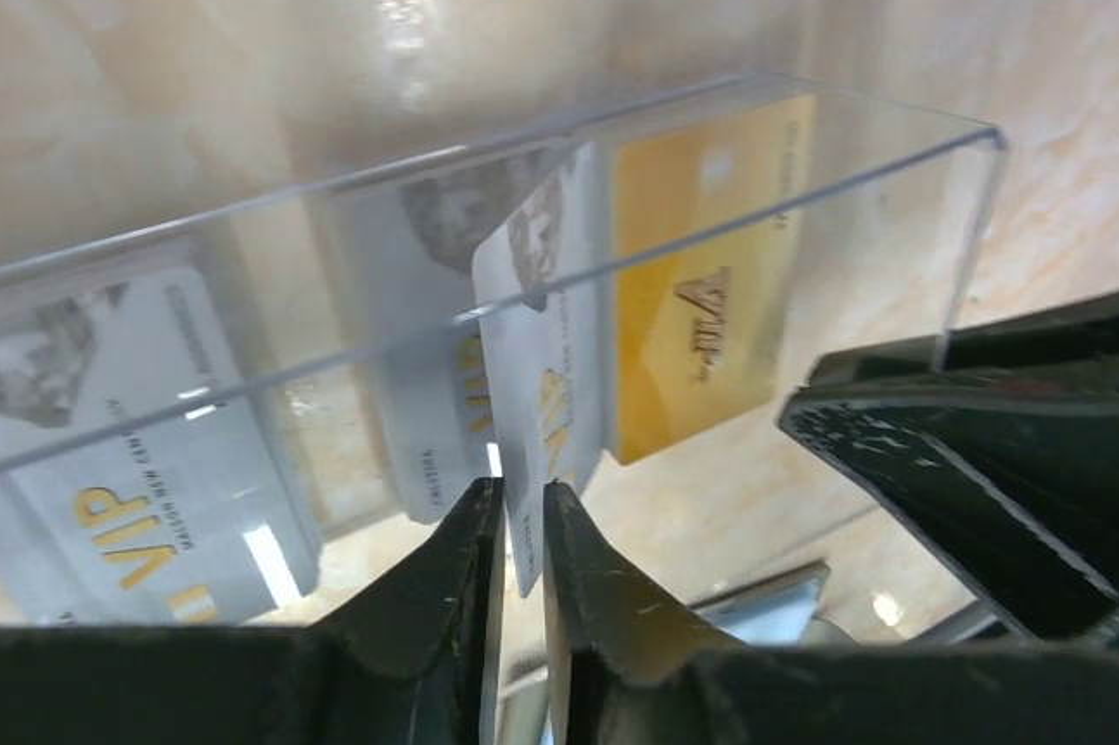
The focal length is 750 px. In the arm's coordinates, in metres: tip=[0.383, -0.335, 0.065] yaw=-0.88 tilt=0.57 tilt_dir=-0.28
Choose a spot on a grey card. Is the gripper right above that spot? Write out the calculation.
Grey card: pixel (537, 362)
Spot straight below the gripper: (452, 421)
Gap right in the picture ≈ 0.007 m
Gap up in the picture ≈ 0.026 m
Picture right, in the arm's axes = (cos(yaw), sin(yaw)) = (cos(-0.88), sin(-0.88)) = (0.637, -0.771)
Picture up, in the arm's axes = (-sin(yaw), cos(yaw)) = (0.771, 0.637)
Move = gap right · picture right + gap up · picture up = 0.007 · (0.637, -0.771) + 0.026 · (0.771, 0.637) = (0.025, 0.011) m
New position = tip + move = (0.383, -0.335) + (0.025, 0.011) = (0.408, -0.324) m
Distance to move = √(0.025² + 0.011²) = 0.027 m
Lined up (within 0.02 m)? 0.027 ≥ 0.02, so no
